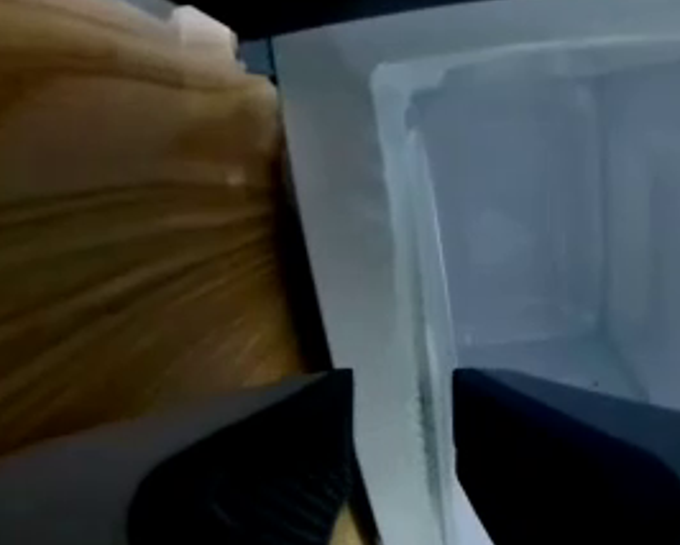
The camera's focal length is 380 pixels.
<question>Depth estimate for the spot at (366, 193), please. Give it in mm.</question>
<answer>109</answer>
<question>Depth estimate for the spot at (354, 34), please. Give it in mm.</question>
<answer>89</answer>
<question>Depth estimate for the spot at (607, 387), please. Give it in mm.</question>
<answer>318</answer>
